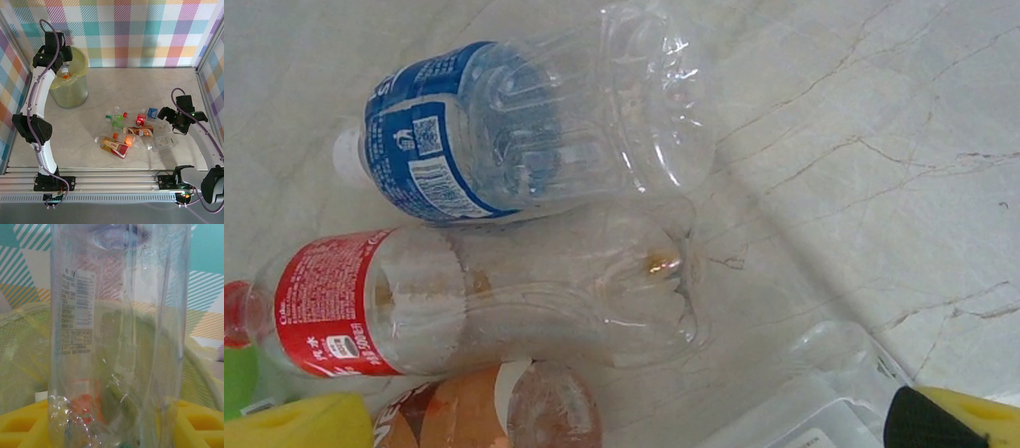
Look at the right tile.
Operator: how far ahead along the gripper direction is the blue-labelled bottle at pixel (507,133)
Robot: 9.1cm.
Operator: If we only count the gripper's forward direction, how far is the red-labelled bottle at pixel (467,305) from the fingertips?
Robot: 9.2cm.
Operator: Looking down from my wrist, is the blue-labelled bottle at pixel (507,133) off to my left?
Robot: Yep.
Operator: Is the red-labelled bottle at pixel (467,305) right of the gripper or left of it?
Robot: Left.
